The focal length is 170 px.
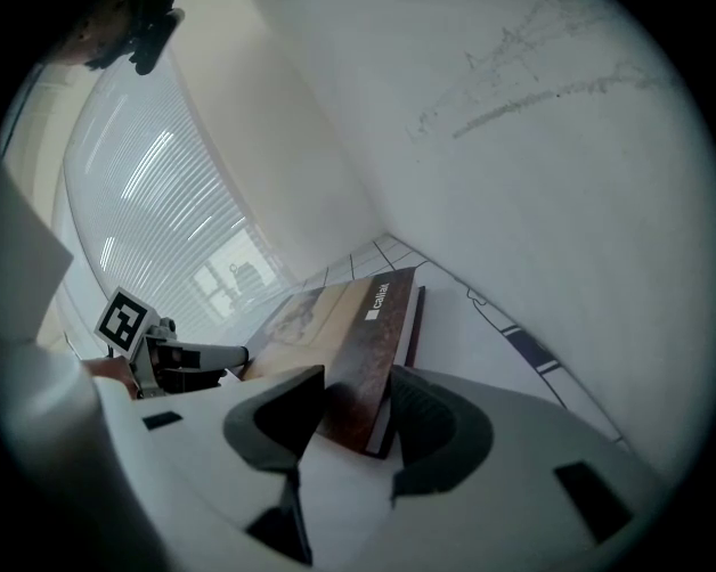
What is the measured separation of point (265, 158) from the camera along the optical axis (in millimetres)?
326

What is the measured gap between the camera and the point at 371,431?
0.241 feet

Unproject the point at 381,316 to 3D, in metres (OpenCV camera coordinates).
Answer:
(0.017, 0.022, 0.126)

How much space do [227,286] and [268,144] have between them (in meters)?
0.43

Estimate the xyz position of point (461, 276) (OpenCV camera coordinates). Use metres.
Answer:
(0.108, -0.010, 0.165)

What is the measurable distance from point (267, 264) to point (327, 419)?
0.47 m

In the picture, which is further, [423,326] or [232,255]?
[232,255]

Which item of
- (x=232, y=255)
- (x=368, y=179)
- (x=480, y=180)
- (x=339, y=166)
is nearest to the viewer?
(x=480, y=180)

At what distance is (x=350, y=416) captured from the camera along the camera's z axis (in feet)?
0.28

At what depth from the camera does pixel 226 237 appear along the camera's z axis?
0.41m

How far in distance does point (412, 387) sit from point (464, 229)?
12.4 centimetres

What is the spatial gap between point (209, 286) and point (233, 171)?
36.7 centimetres

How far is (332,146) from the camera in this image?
334 millimetres

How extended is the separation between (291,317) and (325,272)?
0.23 meters

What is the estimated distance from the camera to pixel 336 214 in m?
0.40

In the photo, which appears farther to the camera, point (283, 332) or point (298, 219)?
point (298, 219)

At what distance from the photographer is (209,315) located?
1.648 ft

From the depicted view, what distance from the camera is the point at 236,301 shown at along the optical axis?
0.49m

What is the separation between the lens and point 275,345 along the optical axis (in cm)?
15.7

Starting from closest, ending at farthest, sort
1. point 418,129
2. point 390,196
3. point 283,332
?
point 418,129 → point 283,332 → point 390,196

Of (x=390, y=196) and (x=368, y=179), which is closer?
(x=390, y=196)

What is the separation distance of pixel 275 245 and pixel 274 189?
140 millimetres

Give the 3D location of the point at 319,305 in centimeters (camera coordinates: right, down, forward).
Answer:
(-3.9, 2.1, 17.5)
